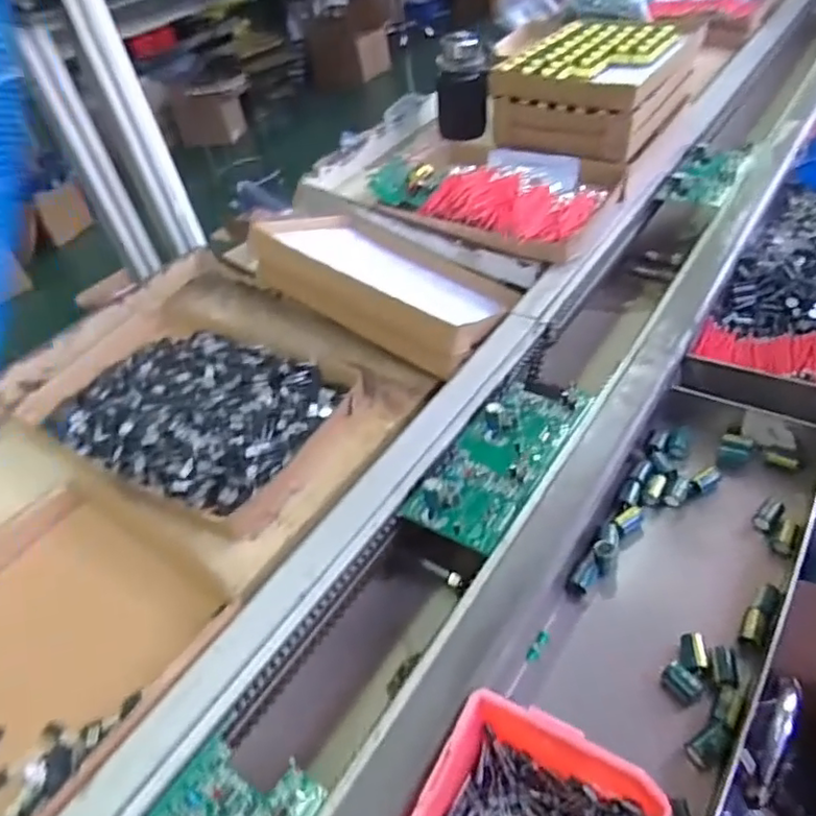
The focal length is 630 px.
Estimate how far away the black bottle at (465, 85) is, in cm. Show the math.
Endpoints: (461, 30), (461, 141)
True size ≈ 20.4 cm
Size in the image = 141 - 30 = 111 px
Depth = focal length × true size / size in the image = 630 × 20.4 / 111 = 115.8 cm
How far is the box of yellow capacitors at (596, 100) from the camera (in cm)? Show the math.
Endpoints: (488, 88), (688, 89)
True size ≈ 32.8 cm
Size in the image = √((688 - 488)² + (89 - 88)²) = 200 px
Depth = focal length × true size / size in the image = 630 × 32.8 / 200 = 103.3 cm
